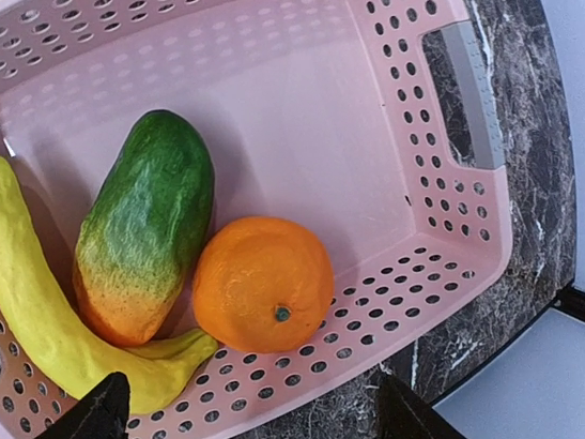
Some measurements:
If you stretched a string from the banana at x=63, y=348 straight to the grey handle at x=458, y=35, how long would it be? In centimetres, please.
23.7 cm

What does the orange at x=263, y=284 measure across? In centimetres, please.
6.8 cm

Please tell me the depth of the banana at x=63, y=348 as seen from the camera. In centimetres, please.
13.9 cm

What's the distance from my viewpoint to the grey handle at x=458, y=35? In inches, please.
5.9 in

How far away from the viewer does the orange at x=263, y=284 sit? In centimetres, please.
16.0 cm

